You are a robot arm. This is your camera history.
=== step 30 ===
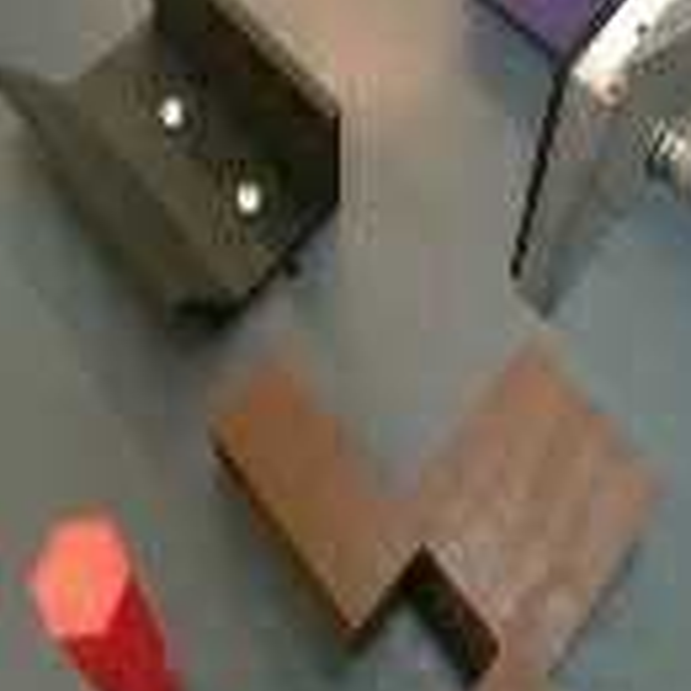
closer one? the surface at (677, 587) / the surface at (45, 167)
surface at (677, 587)
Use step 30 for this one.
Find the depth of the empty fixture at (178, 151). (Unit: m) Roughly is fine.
0.36
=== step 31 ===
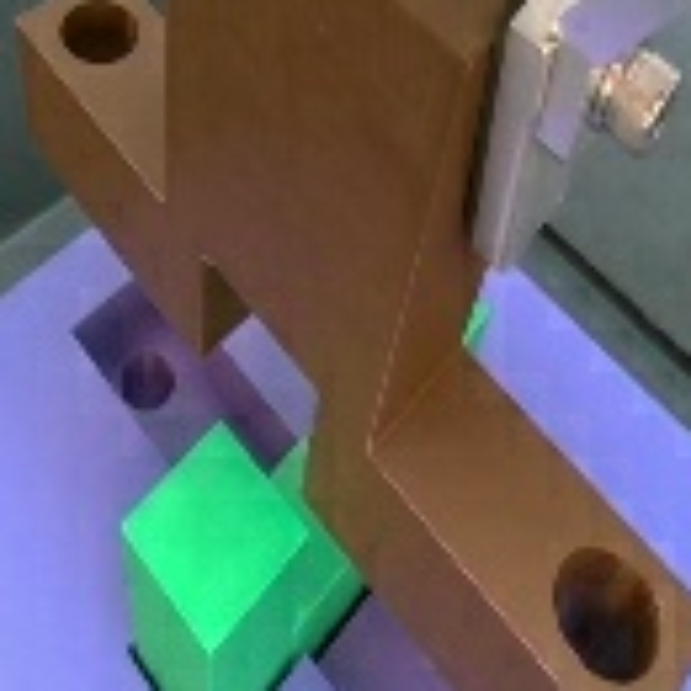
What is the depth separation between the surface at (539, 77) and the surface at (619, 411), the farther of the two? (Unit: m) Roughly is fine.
0.18
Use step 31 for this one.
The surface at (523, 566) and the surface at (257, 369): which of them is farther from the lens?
surface at (257, 369)
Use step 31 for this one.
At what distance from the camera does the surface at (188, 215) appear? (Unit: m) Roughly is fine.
0.17
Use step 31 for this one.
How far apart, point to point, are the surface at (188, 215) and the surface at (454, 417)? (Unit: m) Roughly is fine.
0.06
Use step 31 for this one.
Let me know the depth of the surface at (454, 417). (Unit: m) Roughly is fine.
0.16
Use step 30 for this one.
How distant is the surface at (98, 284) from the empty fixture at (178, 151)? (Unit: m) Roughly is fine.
0.06
